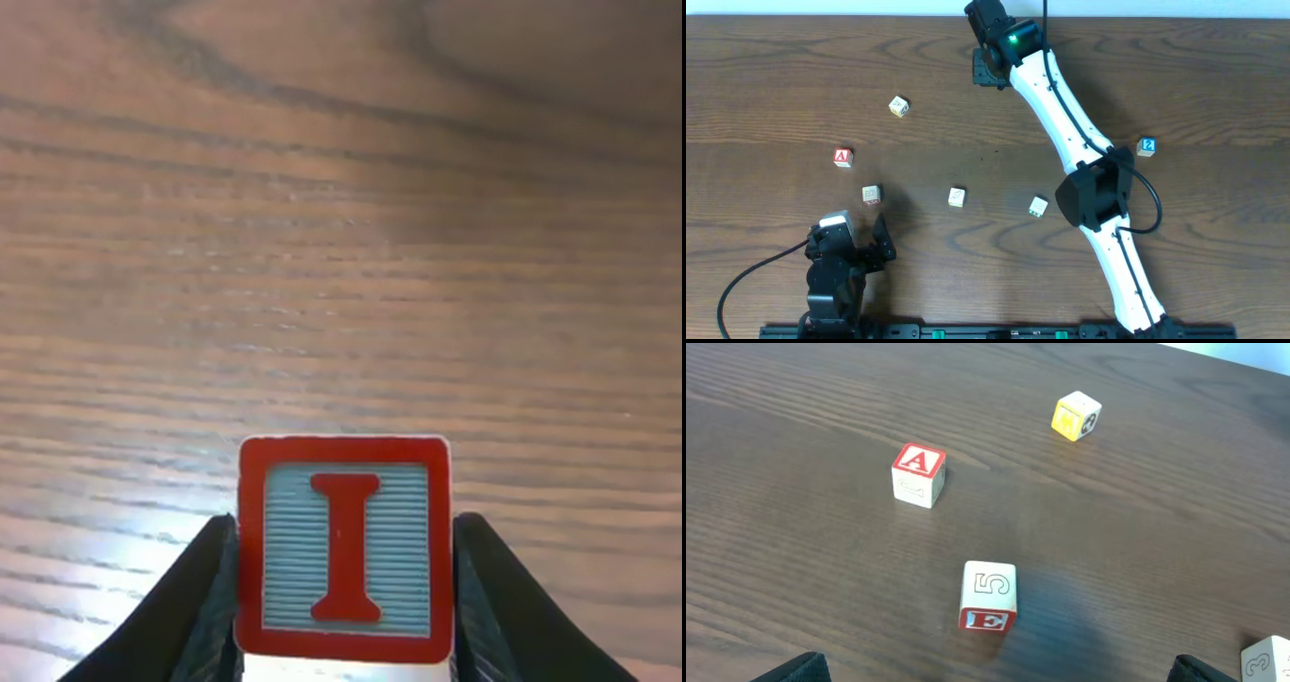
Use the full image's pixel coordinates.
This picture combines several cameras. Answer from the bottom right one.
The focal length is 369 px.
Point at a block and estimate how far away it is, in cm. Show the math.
Location: (917, 474)
Edges: (910, 502), (926, 445)
Size in pixels = √((926 − 910)² + (502 − 445)²) = 59 px
True size ≈ 4.2 cm
Distance = focal length × true size ÷ size in pixels = 369 × 4.2 ÷ 59 = 26.3 cm
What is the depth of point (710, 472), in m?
0.261
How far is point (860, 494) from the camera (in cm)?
27.0
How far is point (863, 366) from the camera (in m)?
0.371
